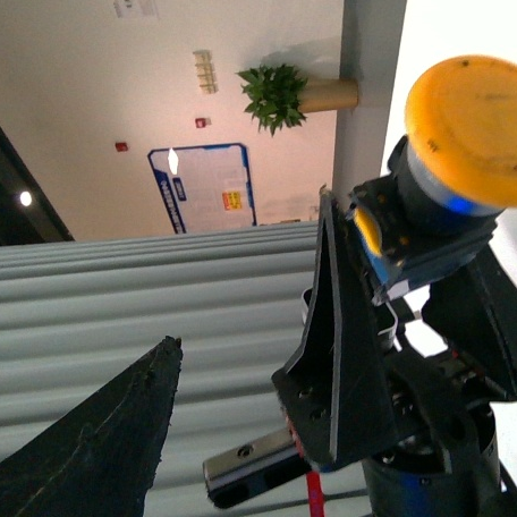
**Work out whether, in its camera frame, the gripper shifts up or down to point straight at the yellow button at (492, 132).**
up

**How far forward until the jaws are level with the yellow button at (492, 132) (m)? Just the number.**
0.014

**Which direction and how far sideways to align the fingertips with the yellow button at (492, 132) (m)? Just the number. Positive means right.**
+0.026

